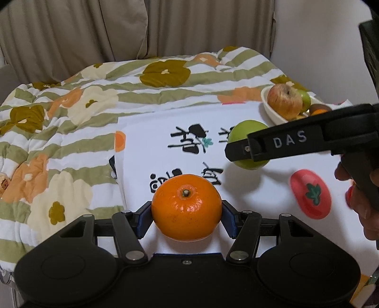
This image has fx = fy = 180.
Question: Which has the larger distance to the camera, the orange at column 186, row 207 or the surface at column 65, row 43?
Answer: The surface at column 65, row 43.

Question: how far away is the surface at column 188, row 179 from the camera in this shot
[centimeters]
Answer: 13 cm.

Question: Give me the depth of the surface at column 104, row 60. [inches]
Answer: 39 in.

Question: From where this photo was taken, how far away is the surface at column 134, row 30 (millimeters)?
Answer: 813 mm.

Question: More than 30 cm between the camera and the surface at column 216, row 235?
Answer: No.

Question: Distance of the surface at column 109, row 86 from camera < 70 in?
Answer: Yes.

